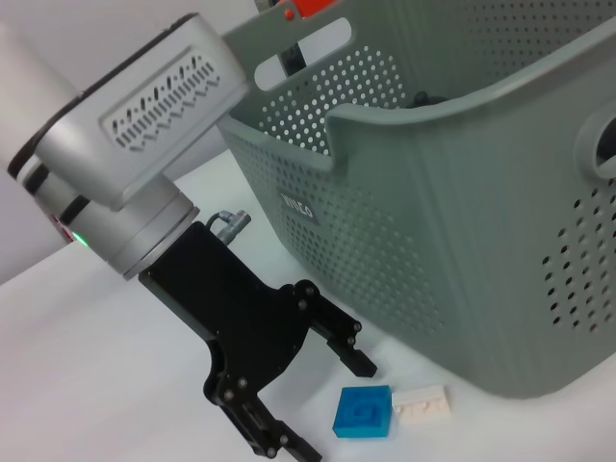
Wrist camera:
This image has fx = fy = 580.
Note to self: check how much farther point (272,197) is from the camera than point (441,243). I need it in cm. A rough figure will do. 19 cm.
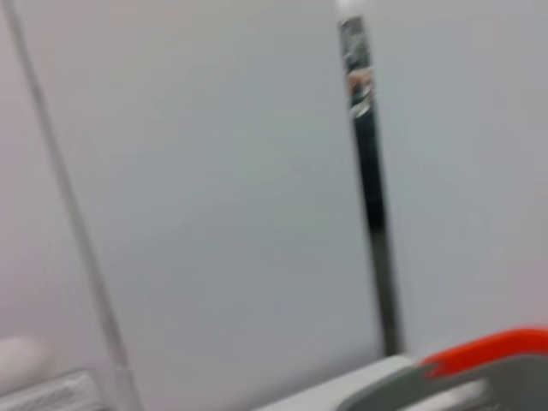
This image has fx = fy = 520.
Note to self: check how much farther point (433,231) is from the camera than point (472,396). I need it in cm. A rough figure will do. 18 cm.
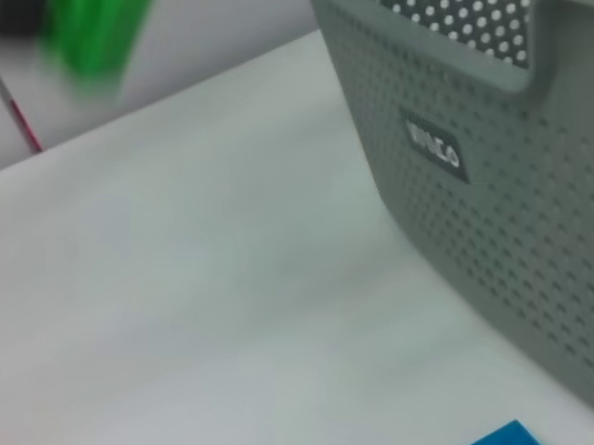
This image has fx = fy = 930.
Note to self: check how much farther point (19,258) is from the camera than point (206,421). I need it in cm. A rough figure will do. 20 cm.
